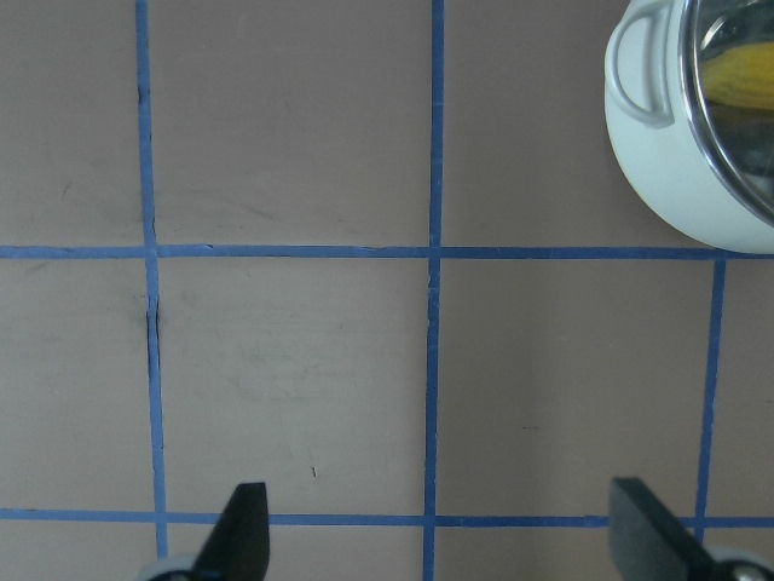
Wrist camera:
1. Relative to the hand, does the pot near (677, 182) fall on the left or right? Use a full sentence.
To reach the pot near (677, 182), the hand has to go right.
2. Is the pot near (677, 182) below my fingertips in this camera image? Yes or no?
No.
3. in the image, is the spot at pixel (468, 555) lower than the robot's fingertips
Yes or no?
Yes.
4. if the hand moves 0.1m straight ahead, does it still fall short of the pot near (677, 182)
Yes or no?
yes
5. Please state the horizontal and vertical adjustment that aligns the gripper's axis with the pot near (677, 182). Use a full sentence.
To line the gripper up with the pot near (677, 182) in its own frame, it should move 0.179m to the right and 0.108m up.
